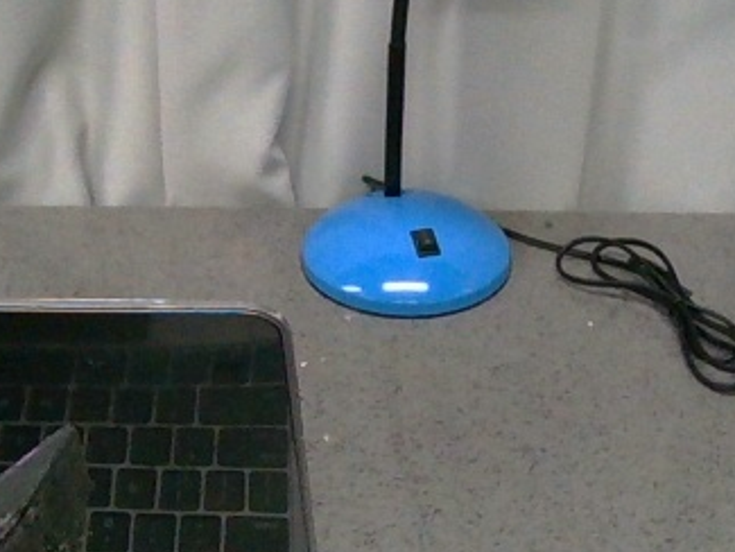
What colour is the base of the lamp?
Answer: The base of the lamp is blue.
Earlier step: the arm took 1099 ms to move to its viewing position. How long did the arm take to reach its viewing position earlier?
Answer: 1099 ms
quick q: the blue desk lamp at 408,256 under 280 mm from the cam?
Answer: no
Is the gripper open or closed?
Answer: Can't tell from this view
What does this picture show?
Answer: A lamp with a round base and a trailing cord stands on a speckled tabletop in front of a curtain, with part of a dark, glossy device showing a keyboard pattern at the lower left.
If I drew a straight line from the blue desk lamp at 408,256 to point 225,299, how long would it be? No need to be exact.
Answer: 119 mm
